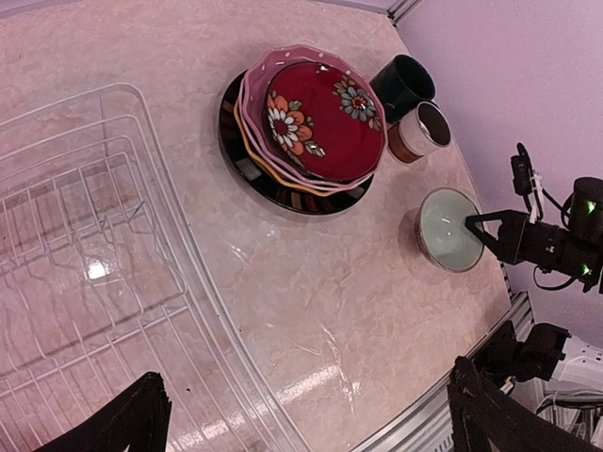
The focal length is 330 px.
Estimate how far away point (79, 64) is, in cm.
31.6
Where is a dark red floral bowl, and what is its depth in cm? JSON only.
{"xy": [323, 120], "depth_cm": 38.4}
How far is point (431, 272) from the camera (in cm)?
48.9
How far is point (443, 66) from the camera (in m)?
0.659
